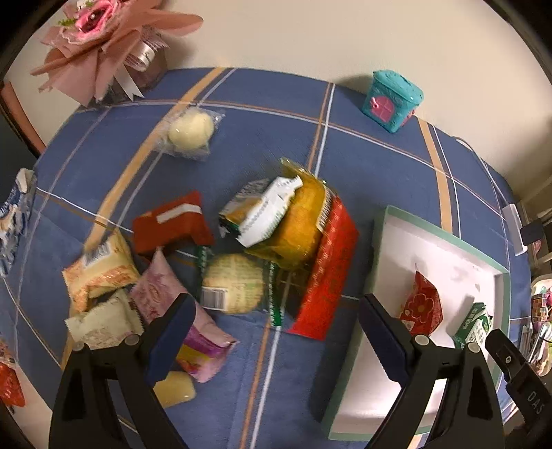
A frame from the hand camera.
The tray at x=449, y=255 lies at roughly 210 millimetres from the camera.
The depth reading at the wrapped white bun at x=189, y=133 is 207 millimetres.
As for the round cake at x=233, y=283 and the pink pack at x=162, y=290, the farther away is the round cake.
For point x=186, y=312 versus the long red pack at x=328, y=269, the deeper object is the long red pack at x=328, y=269.
